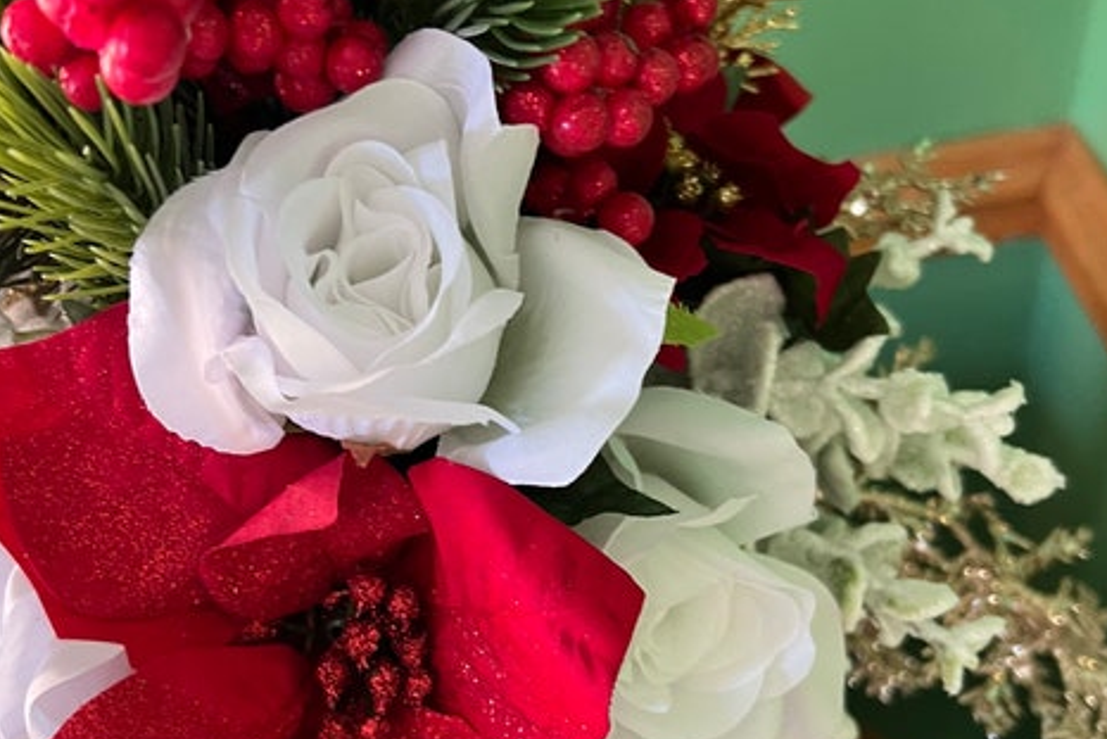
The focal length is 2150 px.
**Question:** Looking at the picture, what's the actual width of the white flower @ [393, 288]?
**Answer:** Approximately 103 millimetres

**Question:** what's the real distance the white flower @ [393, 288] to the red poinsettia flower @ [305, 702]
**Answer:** Approximately 106 millimetres

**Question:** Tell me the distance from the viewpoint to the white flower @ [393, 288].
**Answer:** Approximately 409 millimetres

